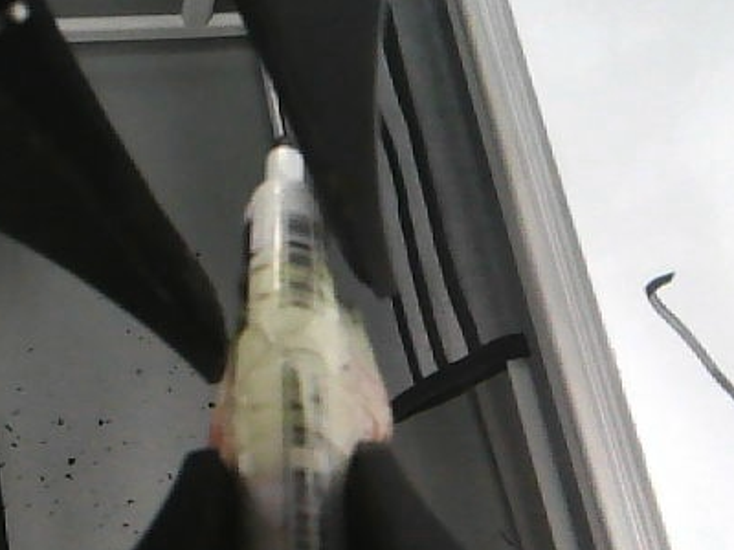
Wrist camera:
Along the viewing direction, how far away is the curve located at [725, 374]?
A) 22.7 inches
B) 11.6 inches
B) 11.6 inches
Quick one: depth of the spot at pixel [105, 501]?
A) 12.9 inches
B) 41.0 inches
C) 23.0 inches
D) 73.1 inches
B) 41.0 inches
distance from the spot at pixel [613, 261] to the curve located at [725, 374]?
A) 0.5 inches
B) 1.0 inches
C) 2.0 inches
C) 2.0 inches
Tell me the distance between the camera and the spot at pixel [206, 160].
A) 26.9 inches
B) 47.7 inches
B) 47.7 inches
What's the depth of the spot at pixel [300, 255] in this frame?
A) 2.7 inches
B) 20.5 inches
C) 10.4 inches
D) 5.3 inches
D) 5.3 inches
